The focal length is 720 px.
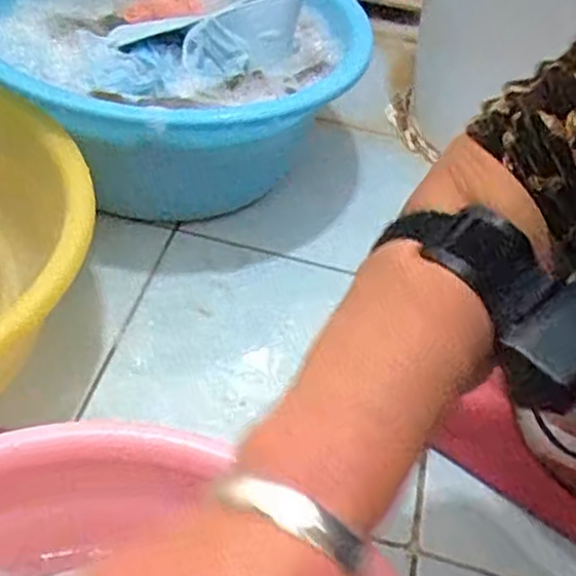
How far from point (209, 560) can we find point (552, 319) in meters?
0.168

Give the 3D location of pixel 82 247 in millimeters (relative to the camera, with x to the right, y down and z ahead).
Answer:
(-159, -31, 548)

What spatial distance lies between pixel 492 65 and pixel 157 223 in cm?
48.7

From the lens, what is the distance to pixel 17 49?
742 millimetres

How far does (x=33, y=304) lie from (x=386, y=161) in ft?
1.910

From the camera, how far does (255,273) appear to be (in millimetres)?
764

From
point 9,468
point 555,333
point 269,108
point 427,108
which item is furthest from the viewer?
point 427,108

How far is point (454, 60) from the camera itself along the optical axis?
3.064 feet

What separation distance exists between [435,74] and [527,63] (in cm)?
12.2

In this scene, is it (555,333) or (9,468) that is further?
(9,468)

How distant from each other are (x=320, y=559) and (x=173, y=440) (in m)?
0.246

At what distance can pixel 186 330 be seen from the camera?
2.326 ft

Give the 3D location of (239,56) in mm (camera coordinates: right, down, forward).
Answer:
(-53, -251, 777)

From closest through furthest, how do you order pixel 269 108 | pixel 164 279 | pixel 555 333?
pixel 555 333 → pixel 269 108 → pixel 164 279

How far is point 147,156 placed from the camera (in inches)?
27.74

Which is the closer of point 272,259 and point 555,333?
point 555,333

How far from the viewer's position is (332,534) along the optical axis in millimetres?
249

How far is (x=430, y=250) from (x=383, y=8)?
990 mm

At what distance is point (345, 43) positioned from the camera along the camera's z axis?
2.710ft

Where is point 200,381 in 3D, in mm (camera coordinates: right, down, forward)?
(-82, 88, 670)

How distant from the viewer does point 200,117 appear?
647 millimetres

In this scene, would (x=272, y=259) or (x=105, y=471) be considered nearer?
(x=105, y=471)

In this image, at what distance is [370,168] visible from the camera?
954 millimetres
